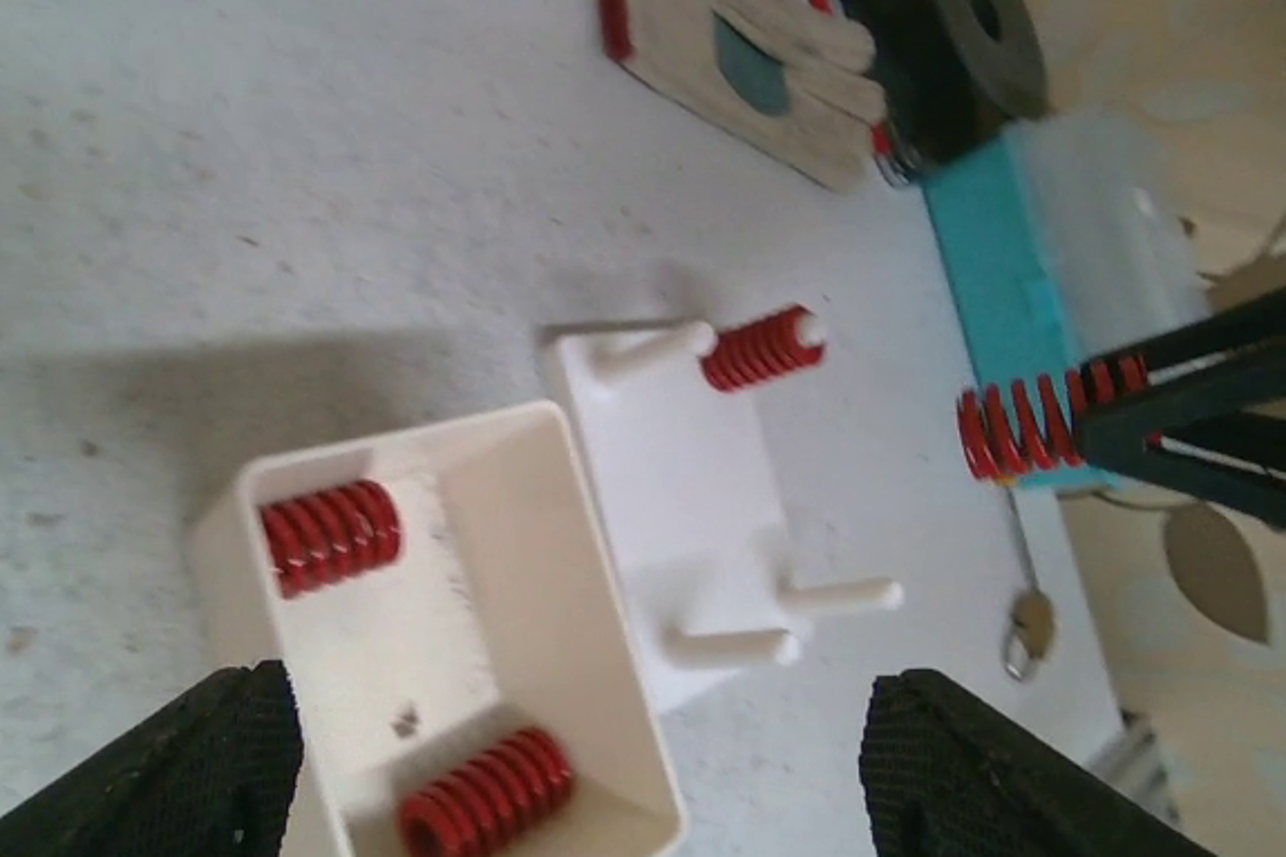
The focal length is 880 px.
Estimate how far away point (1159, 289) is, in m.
0.590
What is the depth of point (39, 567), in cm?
23.8
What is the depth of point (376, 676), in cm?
29.4
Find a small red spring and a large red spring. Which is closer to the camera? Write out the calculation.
Small red spring: pixel (757, 352), depth: about 40.0 cm
Large red spring: pixel (464, 817), depth: about 26.6 cm
Comparison: 26.6 < 40.0
Closer: large red spring
